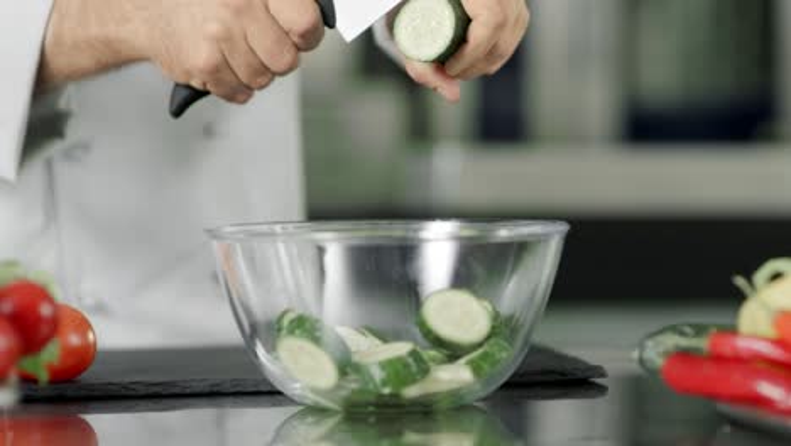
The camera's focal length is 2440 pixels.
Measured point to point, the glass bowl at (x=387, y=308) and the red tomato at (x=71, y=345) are 0.24 metres apart.
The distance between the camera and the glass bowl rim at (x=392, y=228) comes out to 1.50 metres.
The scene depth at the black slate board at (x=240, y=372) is 1.64 metres.
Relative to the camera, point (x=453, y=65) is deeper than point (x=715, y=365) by 0.32 metres.
